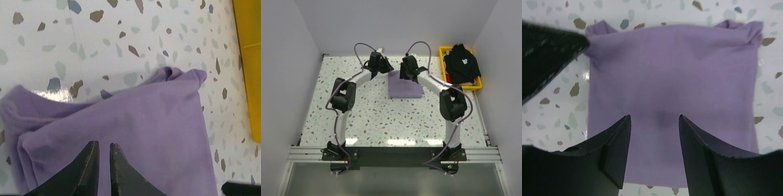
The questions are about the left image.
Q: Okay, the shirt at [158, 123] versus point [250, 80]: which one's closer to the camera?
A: the shirt at [158, 123]
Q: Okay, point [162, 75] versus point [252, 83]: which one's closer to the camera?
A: point [162, 75]
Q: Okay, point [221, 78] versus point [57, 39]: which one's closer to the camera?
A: point [57, 39]
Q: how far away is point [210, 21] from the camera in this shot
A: 39 cm
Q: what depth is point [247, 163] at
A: 44 cm
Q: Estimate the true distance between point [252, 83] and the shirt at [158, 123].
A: 25 cm
